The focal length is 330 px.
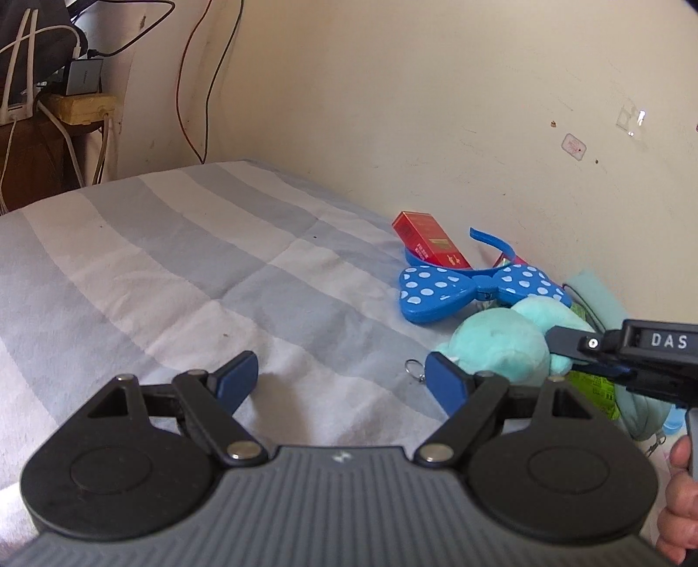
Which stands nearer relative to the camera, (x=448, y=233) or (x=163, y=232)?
(x=163, y=232)

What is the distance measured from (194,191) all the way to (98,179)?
27.0cm

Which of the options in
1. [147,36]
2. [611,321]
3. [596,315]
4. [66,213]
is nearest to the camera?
[66,213]

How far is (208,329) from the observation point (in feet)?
0.550

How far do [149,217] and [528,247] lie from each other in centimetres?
43.3

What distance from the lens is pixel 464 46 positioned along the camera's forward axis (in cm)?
30.1

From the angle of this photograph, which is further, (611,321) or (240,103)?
(240,103)

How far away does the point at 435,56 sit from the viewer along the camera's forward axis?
32.1 cm

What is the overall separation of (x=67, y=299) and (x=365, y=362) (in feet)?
0.606

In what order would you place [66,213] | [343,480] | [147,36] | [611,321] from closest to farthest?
[343,480] → [66,213] → [611,321] → [147,36]

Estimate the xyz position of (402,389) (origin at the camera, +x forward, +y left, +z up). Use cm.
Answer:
(18.1, -3.6, -6.4)

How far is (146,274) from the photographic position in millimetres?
183

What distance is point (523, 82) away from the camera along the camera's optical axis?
0.295 meters

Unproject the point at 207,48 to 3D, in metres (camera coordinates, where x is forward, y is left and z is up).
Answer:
(0.392, 0.213, 0.374)

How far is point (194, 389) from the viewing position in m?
0.082

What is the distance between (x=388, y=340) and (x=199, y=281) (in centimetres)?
13.1

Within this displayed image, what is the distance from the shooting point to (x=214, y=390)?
93 mm

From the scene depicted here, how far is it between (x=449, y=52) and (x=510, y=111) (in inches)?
4.09

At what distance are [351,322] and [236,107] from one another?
1.338ft

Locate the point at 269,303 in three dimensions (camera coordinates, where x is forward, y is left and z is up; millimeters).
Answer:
(205, 45, -15)

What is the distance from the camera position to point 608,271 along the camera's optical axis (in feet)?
1.118

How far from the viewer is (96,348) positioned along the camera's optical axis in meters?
0.127
